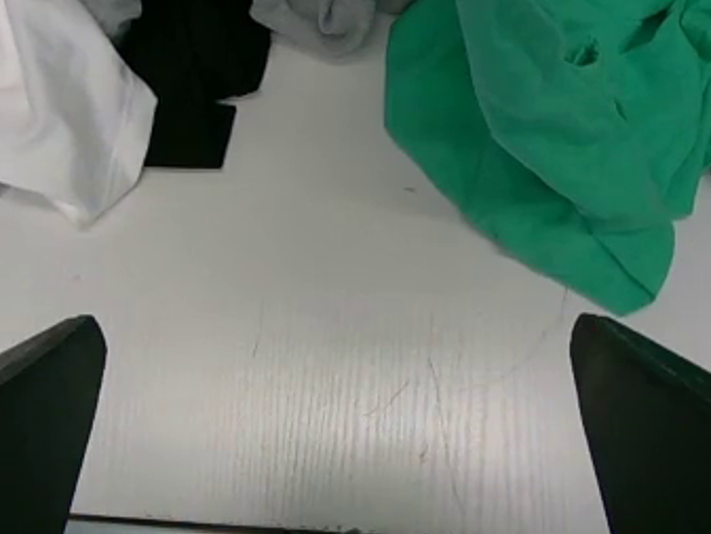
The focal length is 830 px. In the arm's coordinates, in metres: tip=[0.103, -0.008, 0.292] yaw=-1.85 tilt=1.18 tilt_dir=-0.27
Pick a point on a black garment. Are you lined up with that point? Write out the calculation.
Black garment: at (195, 45)
Going straight down, the gripper lands at: (361, 438)
Error right in the picture ≈ -0.090 m
Error up in the picture ≈ 0.212 m
Picture right, in the arm's axes = (cos(yaw), sin(yaw)) = (cos(-1.85), sin(-1.85)) = (-0.276, -0.961)
Picture up, in the arm's axes = (-sin(yaw), cos(yaw)) = (0.961, -0.276)
Move = error right × picture right + error up × picture up = -0.090 × (-0.276, -0.961) + 0.212 × (0.961, -0.276) = (0.229, 0.028) m
Target = tip + move = (0.103, -0.008) + (0.229, 0.028) = (0.332, 0.020) m
Length of the move = √(0.229² + 0.028²) = 0.231 m
Lined up (within 0.02 m)? 0.231 ≥ 0.02, so no
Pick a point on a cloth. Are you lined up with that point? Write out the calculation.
Cloth: at (612, 30)
Going straight down, the gripper lands at: (361, 438)
Error right in the picture ≈ 0.135 m
Error up in the picture ≈ 0.204 m
Picture right, in the arm's axes = (cos(yaw), sin(yaw)) = (cos(-1.85), sin(-1.85)) = (-0.276, -0.961)
Picture up, in the arm's axes = (-sin(yaw), cos(yaw)) = (0.961, -0.276)
Move = error right × picture right + error up × picture up = 0.135 × (-0.276, -0.961) + 0.204 × (0.961, -0.276) = (0.159, -0.186) m
Target = tip + move = (0.103, -0.008) + (0.159, -0.186) = (0.262, -0.194) m
Length of the move = √(0.159² + (-0.186)²) = 0.245 m
Lined up (within 0.02 m)? 0.245 ≥ 0.02, so no
